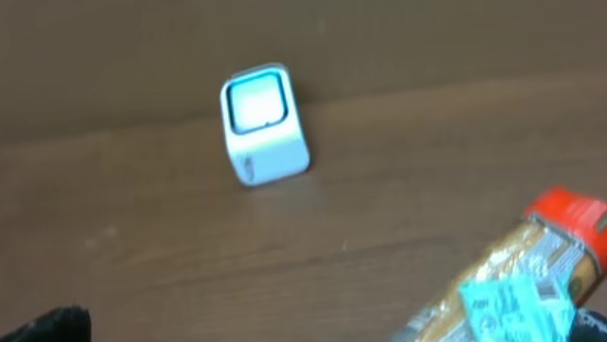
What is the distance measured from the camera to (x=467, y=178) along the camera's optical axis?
0.52 m

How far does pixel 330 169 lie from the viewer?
0.59 m

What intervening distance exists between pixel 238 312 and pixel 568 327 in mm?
290

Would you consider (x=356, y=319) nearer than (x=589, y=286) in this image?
No

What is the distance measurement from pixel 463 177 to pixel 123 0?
503 millimetres

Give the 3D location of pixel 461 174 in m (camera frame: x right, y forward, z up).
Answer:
(0.171, 0.524, -0.003)

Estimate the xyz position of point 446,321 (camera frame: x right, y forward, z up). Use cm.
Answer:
(10.8, 37.0, -11.3)

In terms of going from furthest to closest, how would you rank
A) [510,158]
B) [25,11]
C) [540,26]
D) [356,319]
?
[25,11] > [540,26] > [510,158] > [356,319]

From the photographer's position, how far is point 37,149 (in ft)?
2.80

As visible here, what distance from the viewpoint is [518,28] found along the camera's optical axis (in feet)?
1.92

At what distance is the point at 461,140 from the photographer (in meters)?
0.56

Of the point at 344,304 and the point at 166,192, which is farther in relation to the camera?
the point at 166,192

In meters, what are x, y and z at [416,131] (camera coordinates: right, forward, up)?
(0.138, 0.597, 0.049)

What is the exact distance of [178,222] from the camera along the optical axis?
1.986 feet

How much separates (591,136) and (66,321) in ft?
1.80

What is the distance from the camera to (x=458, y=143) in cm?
56.1

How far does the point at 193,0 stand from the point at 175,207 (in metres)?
0.27

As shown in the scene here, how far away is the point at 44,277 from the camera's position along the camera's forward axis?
60.4 centimetres

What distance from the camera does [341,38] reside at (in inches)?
25.43

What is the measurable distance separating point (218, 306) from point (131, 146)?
0.37 meters

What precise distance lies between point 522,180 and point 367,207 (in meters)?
0.16

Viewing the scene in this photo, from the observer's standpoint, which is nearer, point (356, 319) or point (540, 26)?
point (356, 319)

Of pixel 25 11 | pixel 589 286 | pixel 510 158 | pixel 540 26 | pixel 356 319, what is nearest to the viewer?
pixel 589 286
